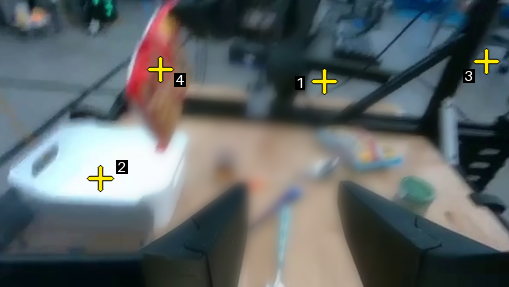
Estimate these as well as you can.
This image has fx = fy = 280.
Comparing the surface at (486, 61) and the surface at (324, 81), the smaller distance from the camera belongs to the surface at (324, 81).
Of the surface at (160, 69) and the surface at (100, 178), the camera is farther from the surface at (100, 178).
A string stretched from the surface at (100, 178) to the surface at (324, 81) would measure 672 millimeters.
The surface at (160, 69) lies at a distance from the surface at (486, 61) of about 5253 millimeters.
